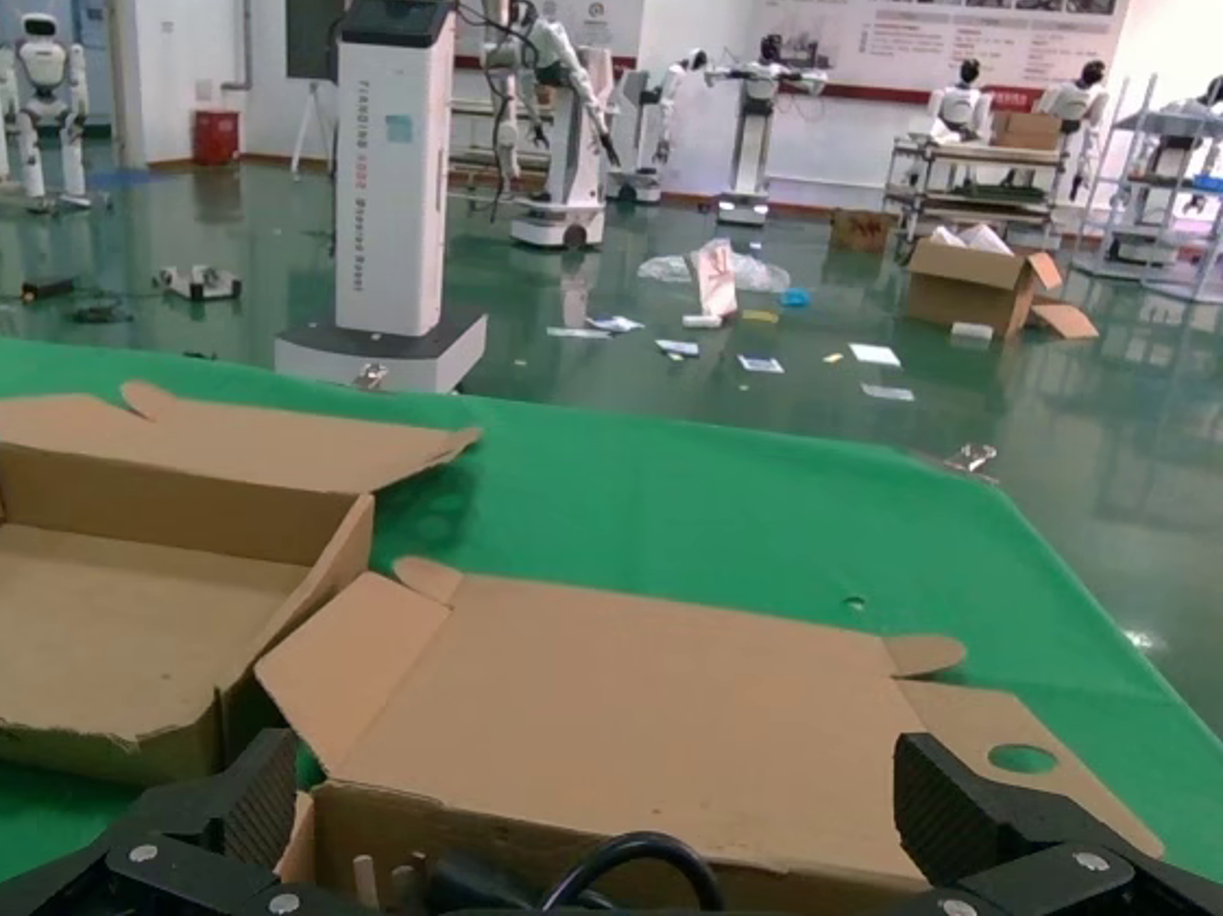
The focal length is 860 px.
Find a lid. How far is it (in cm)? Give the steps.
Position in the image: (700, 698)
Endpoints: (260, 667), (1110, 792)
Apparent span = √((1110 - 260)² + (792 - 667)²) = 859 px
Physical span ≈ 36.4 cm
Distance = focal length × physical span / apparent span = 860 × 36.4 / 859 = 36.4 cm
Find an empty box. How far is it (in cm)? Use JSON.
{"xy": [70, 613], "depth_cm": 44.9}
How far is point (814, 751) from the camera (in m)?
0.349
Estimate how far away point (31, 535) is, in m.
0.518
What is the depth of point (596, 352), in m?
3.504
